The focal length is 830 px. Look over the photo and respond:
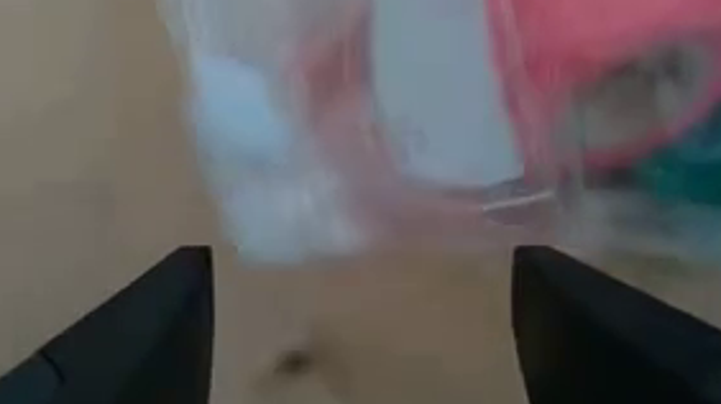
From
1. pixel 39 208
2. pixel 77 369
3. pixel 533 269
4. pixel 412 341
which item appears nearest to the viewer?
pixel 77 369

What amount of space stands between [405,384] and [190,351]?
2.16 inches

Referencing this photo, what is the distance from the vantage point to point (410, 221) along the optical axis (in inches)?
5.84

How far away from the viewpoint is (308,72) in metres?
0.148

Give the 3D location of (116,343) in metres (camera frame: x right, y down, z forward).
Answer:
(-0.022, 0.013, 0.075)

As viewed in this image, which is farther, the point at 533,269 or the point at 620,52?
the point at 620,52

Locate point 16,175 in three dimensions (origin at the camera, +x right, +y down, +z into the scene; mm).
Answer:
(-53, -4, 123)

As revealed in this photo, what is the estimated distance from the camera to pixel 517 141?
0.145 meters

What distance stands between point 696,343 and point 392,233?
0.241ft

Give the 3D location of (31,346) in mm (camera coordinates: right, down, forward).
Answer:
(-46, 20, 114)

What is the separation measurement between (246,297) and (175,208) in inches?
0.73

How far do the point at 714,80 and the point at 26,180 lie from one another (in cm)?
11.9

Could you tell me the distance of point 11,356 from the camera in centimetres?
11.2

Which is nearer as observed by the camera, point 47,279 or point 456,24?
point 47,279

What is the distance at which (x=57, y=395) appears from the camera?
0.212ft

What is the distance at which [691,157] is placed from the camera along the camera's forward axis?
0.521ft

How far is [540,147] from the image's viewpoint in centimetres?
14.9

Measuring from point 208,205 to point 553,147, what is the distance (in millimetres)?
62

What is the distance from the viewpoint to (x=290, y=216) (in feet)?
0.457

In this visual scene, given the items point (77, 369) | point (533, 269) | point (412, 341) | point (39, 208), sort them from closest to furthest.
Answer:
point (77, 369)
point (533, 269)
point (39, 208)
point (412, 341)

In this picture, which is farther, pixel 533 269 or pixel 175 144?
pixel 175 144

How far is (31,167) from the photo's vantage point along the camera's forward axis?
125 millimetres

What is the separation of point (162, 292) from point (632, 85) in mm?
98
